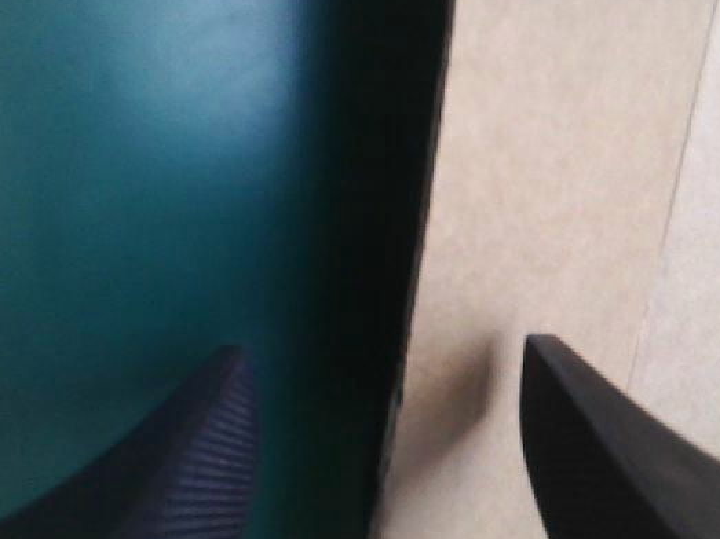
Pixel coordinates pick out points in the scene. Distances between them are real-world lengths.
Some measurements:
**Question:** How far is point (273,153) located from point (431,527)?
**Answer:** ~79 mm

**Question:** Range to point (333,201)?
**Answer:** It's 142 mm away.

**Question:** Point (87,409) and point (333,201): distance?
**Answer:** That's roughly 64 mm.

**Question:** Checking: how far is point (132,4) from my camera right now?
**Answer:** That's 116 mm.

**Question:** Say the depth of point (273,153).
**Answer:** Around 134 mm.

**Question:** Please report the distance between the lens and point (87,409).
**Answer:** I'd say 140 mm.

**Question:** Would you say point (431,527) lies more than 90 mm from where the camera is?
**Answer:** Yes.

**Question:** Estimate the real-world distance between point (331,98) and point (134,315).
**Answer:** Roughly 58 mm in a straight line.

